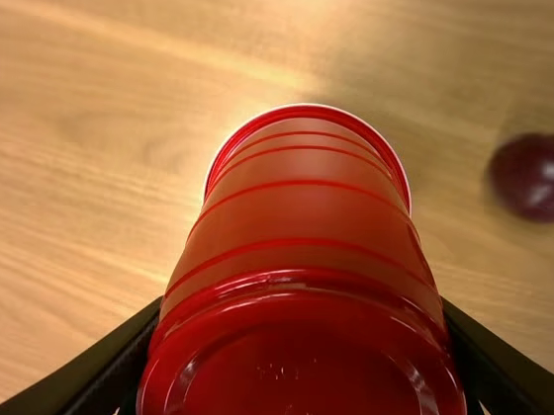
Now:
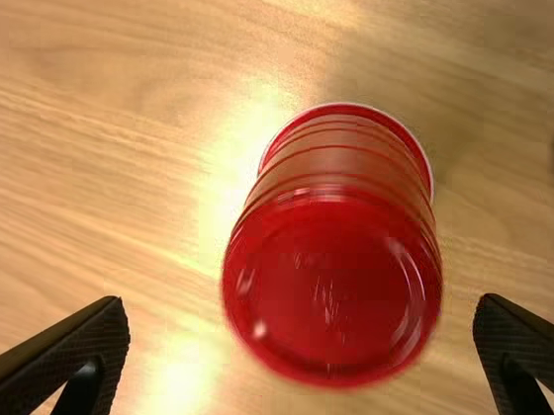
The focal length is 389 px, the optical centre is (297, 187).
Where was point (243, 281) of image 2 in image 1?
moved
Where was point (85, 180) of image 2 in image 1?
[103, 221]
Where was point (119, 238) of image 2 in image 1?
[131, 270]
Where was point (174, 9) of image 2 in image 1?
[174, 83]
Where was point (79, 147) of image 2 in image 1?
[98, 195]
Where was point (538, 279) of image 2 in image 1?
[483, 291]
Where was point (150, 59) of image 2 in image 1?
[156, 123]
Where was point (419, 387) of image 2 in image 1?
hidden
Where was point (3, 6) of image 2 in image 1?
[38, 85]
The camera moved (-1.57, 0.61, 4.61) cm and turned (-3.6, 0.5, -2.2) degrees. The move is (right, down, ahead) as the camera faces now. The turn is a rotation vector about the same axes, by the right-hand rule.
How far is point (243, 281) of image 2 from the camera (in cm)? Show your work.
Same point in image 1: it moved, so can't triangulate
Depth ≈ 10.7 cm
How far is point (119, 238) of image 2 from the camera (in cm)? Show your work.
Same point in image 1: (131, 270)
Lens distortion: small
Without the rotation = (131, 270) rotated by (3.6, -0.5, 2.2) degrees = (126, 239)
Disparity in x = 126 - 119 = 7 px, too small to triangulate
Depth ≈ 24.3 cm
